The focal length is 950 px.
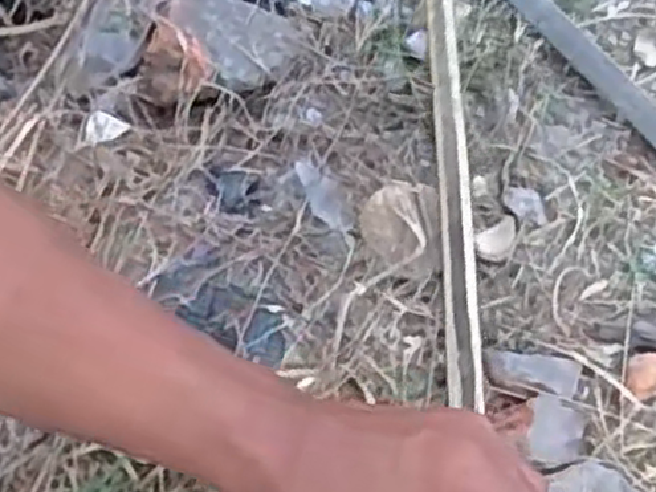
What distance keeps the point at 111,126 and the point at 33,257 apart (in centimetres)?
26.6

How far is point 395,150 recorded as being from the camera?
1.757 feet

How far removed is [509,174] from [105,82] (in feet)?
0.817

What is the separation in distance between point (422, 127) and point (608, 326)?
0.153 meters

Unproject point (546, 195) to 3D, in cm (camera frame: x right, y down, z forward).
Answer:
(11.9, -2.7, 50.4)

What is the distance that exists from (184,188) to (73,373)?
222mm

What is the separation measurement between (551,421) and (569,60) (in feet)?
0.702

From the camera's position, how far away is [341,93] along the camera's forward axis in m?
0.548

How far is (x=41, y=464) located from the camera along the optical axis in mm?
482

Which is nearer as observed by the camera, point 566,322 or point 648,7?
point 566,322

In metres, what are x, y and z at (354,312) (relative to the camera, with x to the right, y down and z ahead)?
(0.015, 0.033, 0.493)

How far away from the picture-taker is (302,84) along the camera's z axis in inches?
21.85

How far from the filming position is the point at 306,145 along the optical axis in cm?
54.7

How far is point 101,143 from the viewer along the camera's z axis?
57.5cm

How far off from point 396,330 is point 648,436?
132mm

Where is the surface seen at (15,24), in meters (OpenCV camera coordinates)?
(-0.192, -0.140, 0.618)

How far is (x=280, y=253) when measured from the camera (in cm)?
51.9

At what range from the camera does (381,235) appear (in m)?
0.509

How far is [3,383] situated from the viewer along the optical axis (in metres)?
0.333
